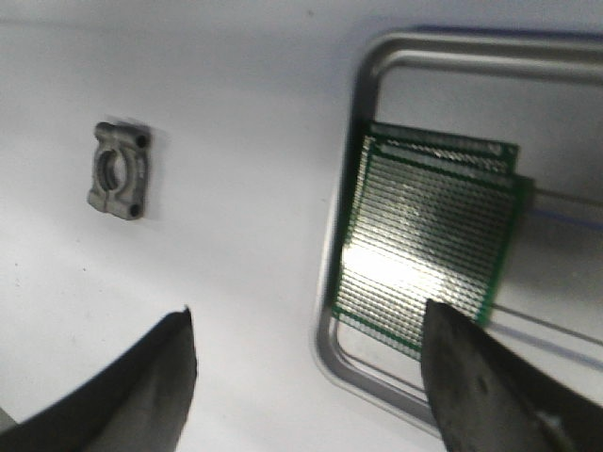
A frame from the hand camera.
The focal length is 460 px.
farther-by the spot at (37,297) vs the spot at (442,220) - 178mm
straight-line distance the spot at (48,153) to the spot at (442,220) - 281mm
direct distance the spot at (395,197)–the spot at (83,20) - 234mm
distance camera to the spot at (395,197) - 187mm
